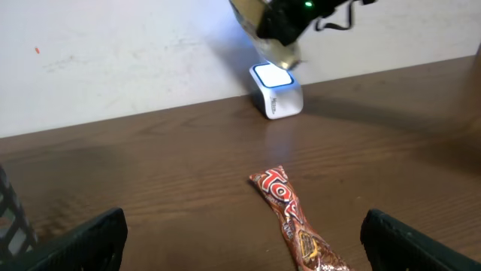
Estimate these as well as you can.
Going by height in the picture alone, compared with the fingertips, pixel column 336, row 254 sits lower.
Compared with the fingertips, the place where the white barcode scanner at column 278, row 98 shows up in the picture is higher.
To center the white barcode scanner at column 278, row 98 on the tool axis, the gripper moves 7.2 cm to the right and 7.8 cm down.
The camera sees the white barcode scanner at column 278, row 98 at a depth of 49.4 cm.
